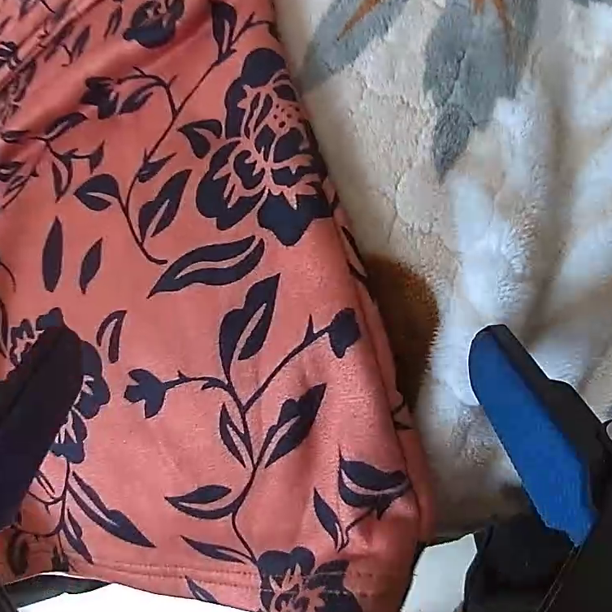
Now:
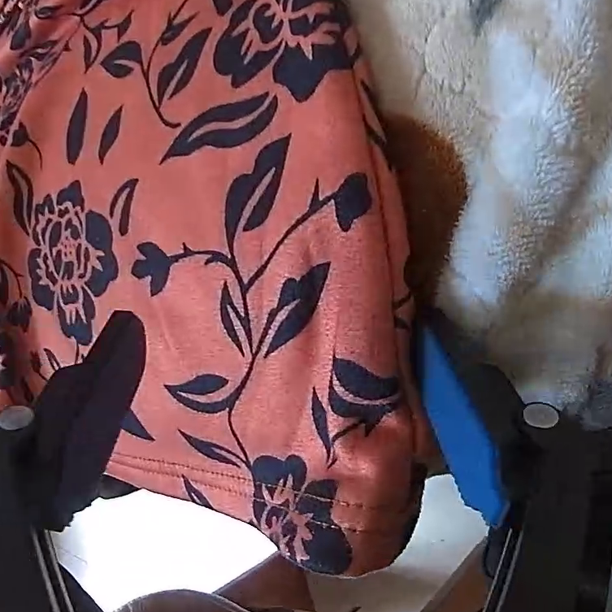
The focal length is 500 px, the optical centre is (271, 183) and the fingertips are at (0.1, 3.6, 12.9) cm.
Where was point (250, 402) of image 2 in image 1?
[254, 507]
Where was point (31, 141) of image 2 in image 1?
[3, 264]
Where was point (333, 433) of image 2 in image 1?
[348, 521]
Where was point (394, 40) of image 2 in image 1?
[367, 188]
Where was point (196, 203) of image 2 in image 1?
[188, 335]
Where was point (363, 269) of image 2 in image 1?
[360, 386]
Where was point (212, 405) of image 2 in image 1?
[215, 512]
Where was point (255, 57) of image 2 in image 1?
[239, 202]
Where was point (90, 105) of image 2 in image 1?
[66, 234]
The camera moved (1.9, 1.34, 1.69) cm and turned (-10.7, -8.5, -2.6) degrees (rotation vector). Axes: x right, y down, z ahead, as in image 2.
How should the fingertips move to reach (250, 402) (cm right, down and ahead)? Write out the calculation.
In image 1: (254, 507)
Lens distortion: noticeable, but triangulation still works here
Corrected for the turn = (254, 507) rotated by (10.7, 8.5, 2.6) degrees = (315, 389)
Parallax in x = 315 - 250 = 65 px
Pixels from centre = 315 - 271 = 44 px
Depth = (focal length * move right - pixels from centre * move ahead) / parallax = (500 * 1.9 - 44 * 1.69) / 65 = (950 - 74.36) / 65 = 875.64 / 65 = 13.5 cm
Right of the camera ~ -0.6 cm
Down from the camera ~ 6.3 cm
Offset = (right, down, depth) - fingertips = (-0.6, 6.3, 13.5) - (0.1, 3.6, 12.9) = (-0.7, 2.7, 0.6) cm
Would closing now pinch that exact spot? no
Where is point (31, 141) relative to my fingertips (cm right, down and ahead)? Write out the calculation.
In image 1: (3, 264)
Lens distortion: too large to triangulate
Estimated depth ~ 23.4 cm
Right of the camera ~ -12.3 cm
Down from the camera ~ -2.2 cm
Offset = (right, down, depth) - fingertips = (-12.3, -2.2, 23.4) - (0.1, 3.6, 12.9) = (-12.4, -5.8, 10.5) cm
Would closing now pinch that exact spot? no
